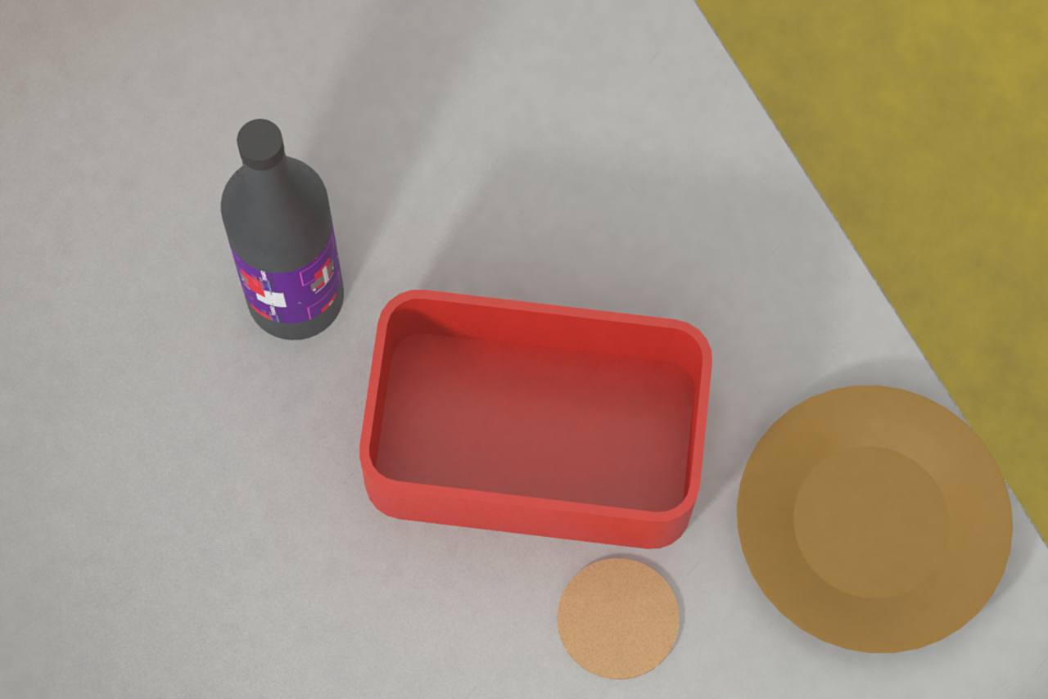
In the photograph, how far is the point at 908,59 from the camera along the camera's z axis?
2.681 metres

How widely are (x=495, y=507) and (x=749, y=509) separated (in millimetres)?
198

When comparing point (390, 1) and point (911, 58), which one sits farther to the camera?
point (911, 58)

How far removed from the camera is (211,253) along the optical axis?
185.1 centimetres

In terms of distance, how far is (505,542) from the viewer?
1.781 m

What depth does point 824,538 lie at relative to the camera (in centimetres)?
178.2

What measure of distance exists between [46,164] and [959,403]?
1.106m

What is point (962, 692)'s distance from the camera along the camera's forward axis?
68.92 inches

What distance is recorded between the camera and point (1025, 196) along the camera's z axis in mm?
2630

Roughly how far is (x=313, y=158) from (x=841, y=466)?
481 millimetres

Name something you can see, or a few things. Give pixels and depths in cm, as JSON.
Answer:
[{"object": "bin", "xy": [535, 418], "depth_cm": 180.9}, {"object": "plate", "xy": [874, 519], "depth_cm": 178.7}]

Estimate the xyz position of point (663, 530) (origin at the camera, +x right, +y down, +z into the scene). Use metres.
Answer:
(0.102, 0.132, 1.729)

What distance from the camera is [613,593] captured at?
1766mm

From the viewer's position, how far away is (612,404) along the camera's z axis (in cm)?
181.4

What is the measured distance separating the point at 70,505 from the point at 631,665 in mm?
439

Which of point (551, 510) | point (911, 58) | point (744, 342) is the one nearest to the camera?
point (551, 510)

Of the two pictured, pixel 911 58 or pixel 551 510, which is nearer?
pixel 551 510

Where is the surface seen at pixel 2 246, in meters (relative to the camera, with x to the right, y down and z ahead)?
(-0.408, -0.080, 1.850)
